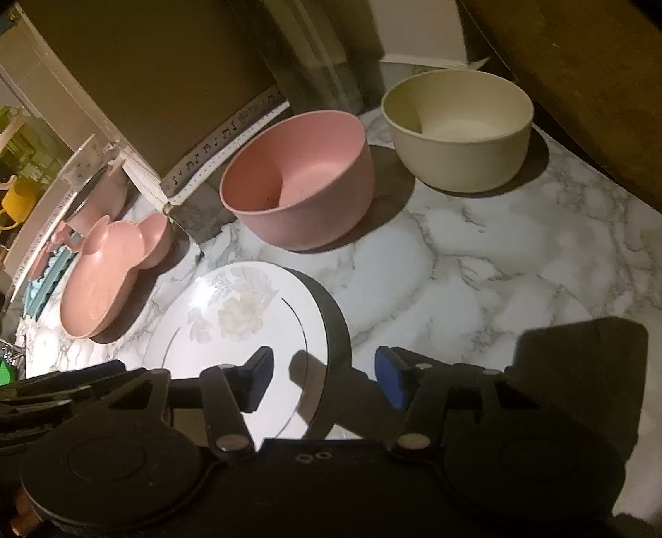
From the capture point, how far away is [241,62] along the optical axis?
21.4 cm

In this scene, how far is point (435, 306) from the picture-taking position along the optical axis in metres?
0.172

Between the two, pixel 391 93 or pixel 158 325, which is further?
pixel 158 325

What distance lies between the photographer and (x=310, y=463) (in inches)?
2.04

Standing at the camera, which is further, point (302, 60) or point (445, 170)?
point (302, 60)

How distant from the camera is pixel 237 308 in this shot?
225mm

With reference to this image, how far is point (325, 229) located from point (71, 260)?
1.751 feet

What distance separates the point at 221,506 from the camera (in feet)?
0.127

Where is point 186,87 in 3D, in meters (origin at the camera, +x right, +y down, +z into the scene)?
(-0.112, -0.157, 0.197)

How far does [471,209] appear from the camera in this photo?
0.639 feet

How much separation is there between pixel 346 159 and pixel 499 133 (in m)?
0.133

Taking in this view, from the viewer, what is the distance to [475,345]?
0.499ft

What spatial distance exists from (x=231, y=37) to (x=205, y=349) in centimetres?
25.9

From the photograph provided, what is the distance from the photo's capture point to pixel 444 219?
19.9 centimetres

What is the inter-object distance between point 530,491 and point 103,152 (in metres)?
0.667

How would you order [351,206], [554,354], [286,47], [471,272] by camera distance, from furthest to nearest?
[286,47]
[351,206]
[471,272]
[554,354]

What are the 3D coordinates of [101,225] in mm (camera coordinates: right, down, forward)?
(-333, -83, 369)

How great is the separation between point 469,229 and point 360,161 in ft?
0.277

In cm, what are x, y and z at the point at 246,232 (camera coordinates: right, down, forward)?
(-6.9, -4.3, 26.5)

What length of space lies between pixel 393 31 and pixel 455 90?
0.290 ft

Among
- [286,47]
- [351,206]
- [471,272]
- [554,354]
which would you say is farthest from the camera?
[286,47]

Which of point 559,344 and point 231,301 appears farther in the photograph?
point 231,301

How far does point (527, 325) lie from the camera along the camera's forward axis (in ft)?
0.475
